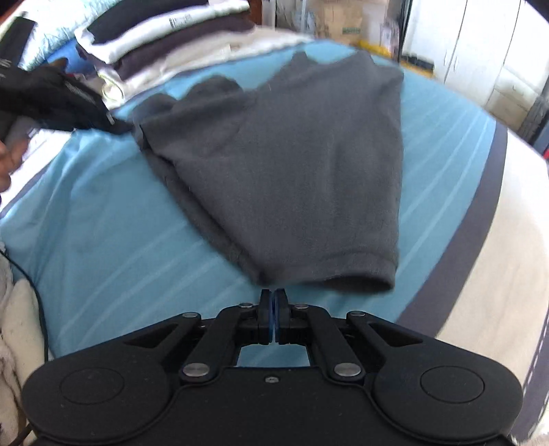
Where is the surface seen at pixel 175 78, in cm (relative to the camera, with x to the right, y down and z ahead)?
(-17.5, -29.5, 37.9)

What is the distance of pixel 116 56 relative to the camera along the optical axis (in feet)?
0.953

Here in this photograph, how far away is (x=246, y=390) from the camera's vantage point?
51 millimetres

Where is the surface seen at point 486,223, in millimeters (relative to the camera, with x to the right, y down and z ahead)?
(222, -16, 192)

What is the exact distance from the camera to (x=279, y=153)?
22.1 centimetres

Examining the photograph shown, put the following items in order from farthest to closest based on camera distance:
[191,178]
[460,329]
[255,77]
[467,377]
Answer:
[255,77], [191,178], [460,329], [467,377]

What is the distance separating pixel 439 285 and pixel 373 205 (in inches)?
3.30

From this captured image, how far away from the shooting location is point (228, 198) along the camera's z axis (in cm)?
19.6

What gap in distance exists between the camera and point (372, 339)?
6.9 cm

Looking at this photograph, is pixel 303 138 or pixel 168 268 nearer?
pixel 168 268

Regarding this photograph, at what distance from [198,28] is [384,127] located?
1.343ft

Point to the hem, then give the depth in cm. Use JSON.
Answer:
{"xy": [343, 281], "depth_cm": 15.9}

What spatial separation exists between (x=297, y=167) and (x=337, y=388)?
0.187m

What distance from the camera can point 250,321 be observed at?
0.094 metres

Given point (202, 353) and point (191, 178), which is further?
point (191, 178)

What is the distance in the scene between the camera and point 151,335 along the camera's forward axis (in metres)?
0.073

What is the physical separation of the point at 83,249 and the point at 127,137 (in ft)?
0.576

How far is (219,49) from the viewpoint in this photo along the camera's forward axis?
43.7cm
